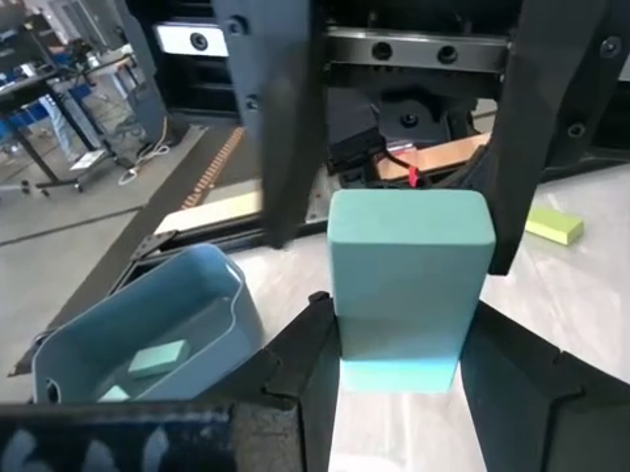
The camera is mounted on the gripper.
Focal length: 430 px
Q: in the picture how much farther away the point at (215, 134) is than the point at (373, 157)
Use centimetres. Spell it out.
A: three hundred sixty-three centimetres
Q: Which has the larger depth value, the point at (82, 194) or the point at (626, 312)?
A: the point at (82, 194)
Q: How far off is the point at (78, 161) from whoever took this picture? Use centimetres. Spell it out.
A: four hundred thirty-eight centimetres
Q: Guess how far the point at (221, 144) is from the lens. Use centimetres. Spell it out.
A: three hundred eighty-five centimetres
